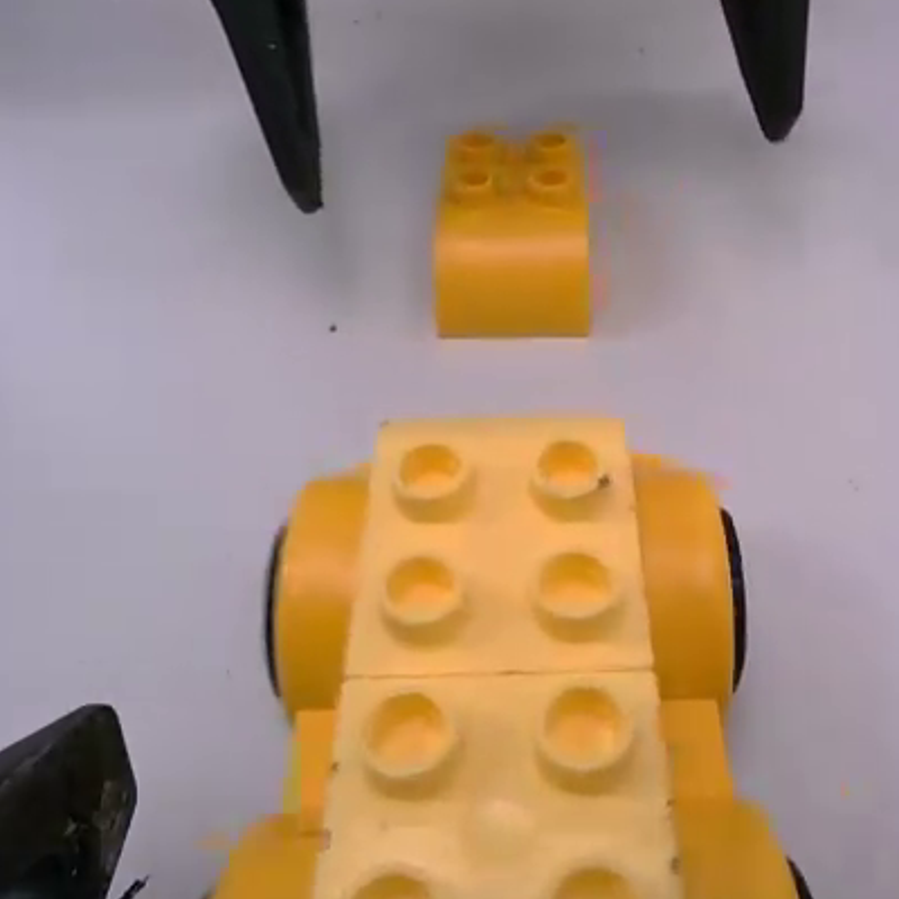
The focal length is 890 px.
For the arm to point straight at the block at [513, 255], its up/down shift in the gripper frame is 3 cm up.
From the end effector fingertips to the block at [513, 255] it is 11 cm.
